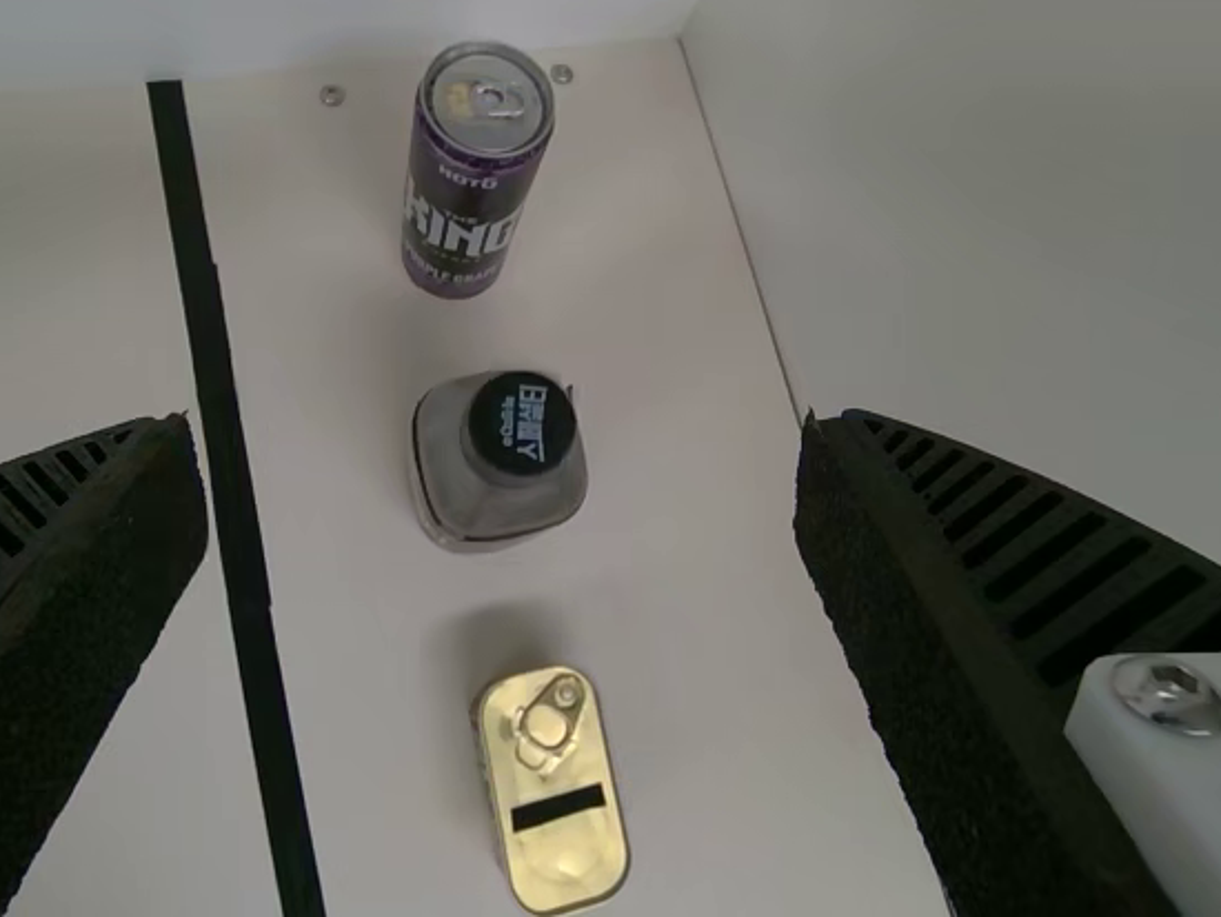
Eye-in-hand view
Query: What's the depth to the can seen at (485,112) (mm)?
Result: approx. 348 mm
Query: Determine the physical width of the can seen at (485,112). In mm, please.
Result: approx. 51 mm
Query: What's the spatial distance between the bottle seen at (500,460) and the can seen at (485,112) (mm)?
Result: approx. 144 mm
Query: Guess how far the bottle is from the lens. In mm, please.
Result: approx. 297 mm
